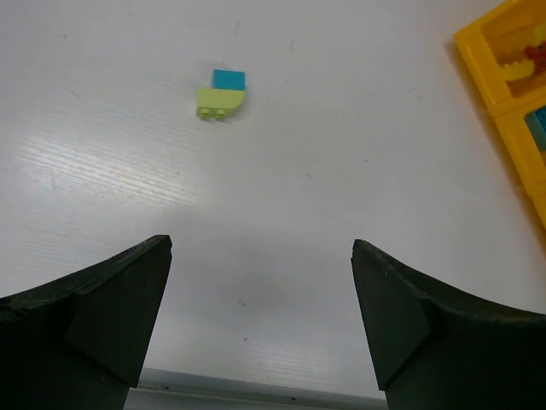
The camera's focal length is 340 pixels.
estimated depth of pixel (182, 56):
13.8 inches
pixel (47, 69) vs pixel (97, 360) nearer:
Pixel (97, 360)
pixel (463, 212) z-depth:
17.8 inches
